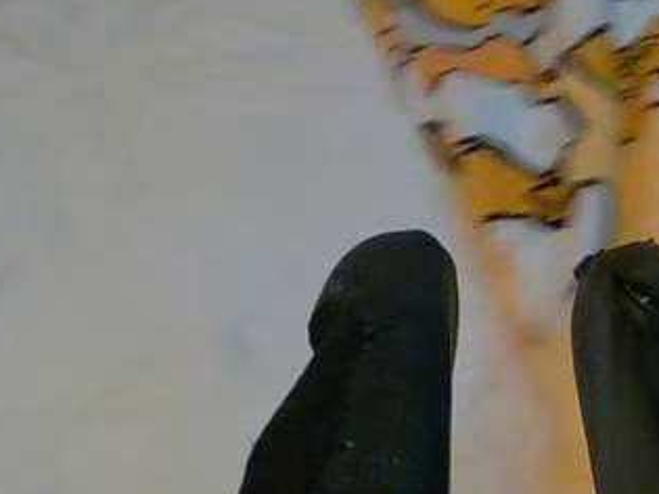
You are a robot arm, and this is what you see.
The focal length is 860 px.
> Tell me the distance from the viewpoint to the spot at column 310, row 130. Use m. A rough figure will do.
0.53 meters
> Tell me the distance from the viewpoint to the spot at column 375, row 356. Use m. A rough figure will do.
0.07 meters
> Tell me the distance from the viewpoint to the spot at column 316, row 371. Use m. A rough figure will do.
0.07 meters
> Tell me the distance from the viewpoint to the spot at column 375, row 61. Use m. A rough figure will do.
0.57 meters
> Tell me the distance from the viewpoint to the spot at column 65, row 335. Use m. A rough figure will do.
0.43 meters
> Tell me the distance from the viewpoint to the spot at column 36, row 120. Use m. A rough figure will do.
0.60 meters
